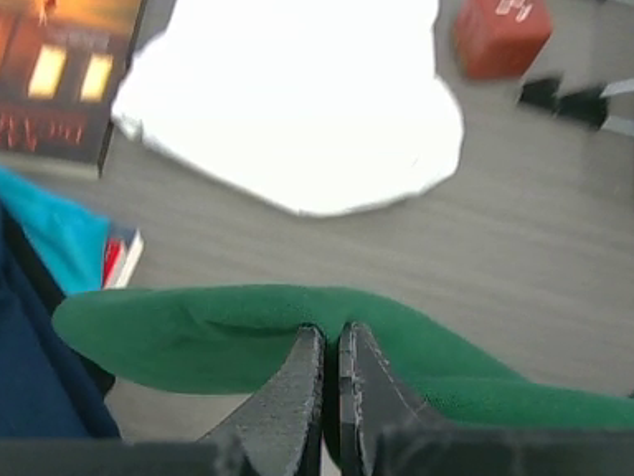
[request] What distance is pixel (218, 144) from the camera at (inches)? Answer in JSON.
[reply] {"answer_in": 17.9}
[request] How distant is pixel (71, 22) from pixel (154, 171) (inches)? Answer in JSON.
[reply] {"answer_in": 5.4}
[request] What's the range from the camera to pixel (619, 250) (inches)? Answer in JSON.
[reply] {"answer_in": 18.9}
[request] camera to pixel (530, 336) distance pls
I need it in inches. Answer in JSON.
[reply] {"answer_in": 17.6}
